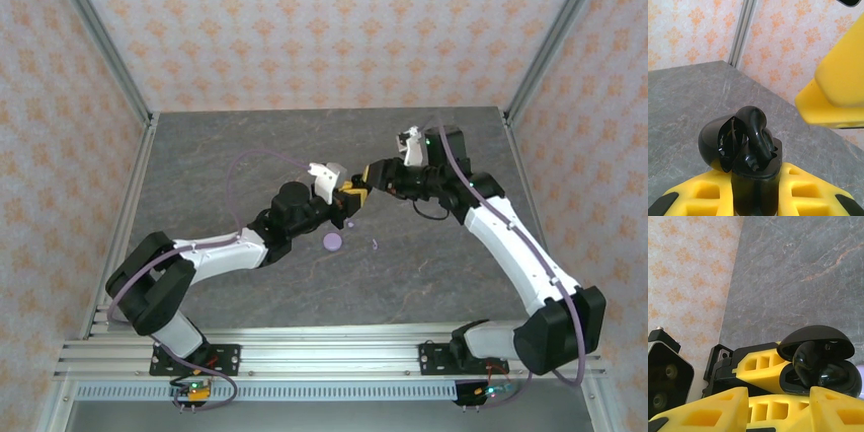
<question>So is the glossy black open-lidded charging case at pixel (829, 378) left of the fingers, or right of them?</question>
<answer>right</answer>
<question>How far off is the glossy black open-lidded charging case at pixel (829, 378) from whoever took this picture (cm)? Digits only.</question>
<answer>11</answer>
